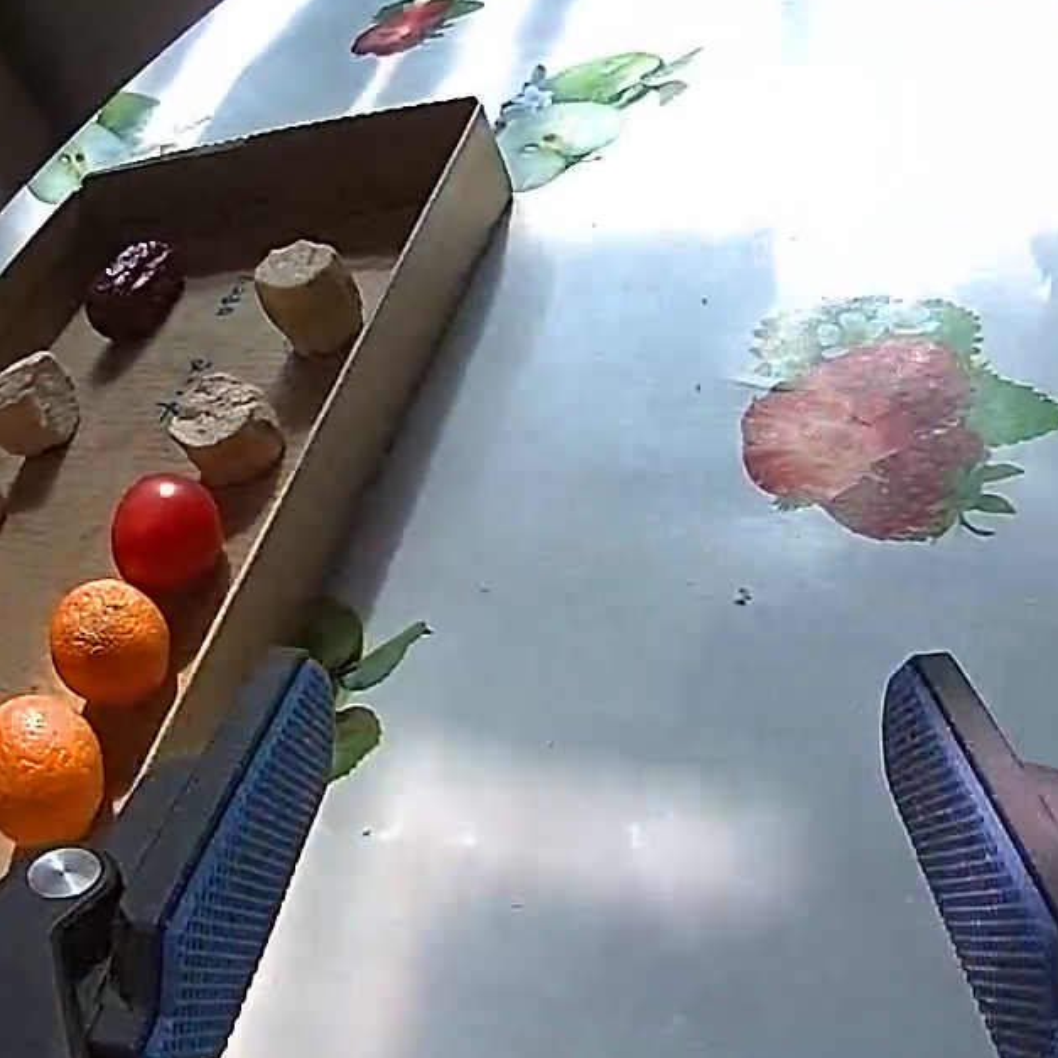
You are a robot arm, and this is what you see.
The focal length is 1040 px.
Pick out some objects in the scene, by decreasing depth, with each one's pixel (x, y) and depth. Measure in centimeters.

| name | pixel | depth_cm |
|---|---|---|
| dried red date | [132, 296] | 34.2 |
| white cylindrical food piece | [304, 287] | 28.8 |
| white cylindrical food piece | [232, 434] | 26.4 |
| red tomato | [166, 530] | 23.7 |
| orange fruit | [110, 643] | 21.5 |

